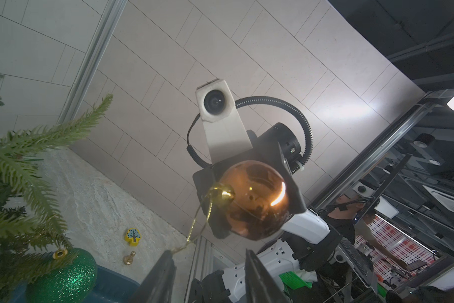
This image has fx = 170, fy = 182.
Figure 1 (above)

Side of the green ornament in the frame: left.
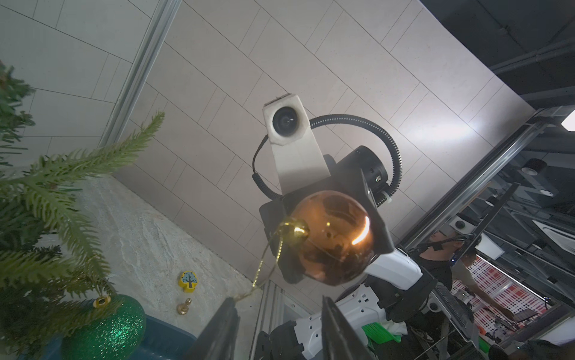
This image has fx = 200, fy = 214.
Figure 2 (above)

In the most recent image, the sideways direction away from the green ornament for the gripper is right.
